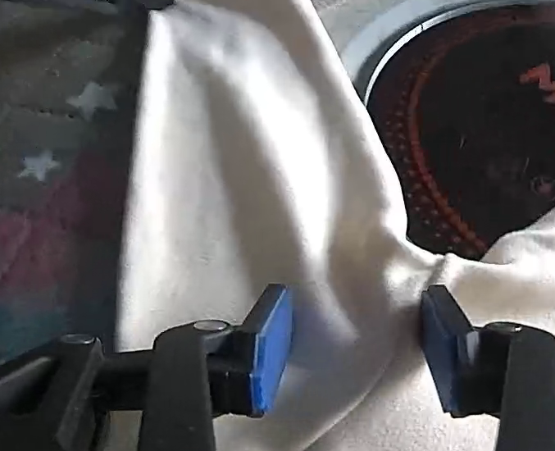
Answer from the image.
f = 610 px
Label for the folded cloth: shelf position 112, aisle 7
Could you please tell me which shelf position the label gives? Shelf position 112
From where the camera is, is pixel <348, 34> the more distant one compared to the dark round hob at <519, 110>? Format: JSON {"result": true}
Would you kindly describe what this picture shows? A gripper with two black fingers and blue pads is over a draped pale cloth, with a dark disc marked in red at the upper right and a dark area with pale stars on the left.
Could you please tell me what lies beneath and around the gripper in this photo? A cream-coloured cloth lies beneath the gripper, with a dark surface showing pale stars to the left and a dark round object at the upper right.
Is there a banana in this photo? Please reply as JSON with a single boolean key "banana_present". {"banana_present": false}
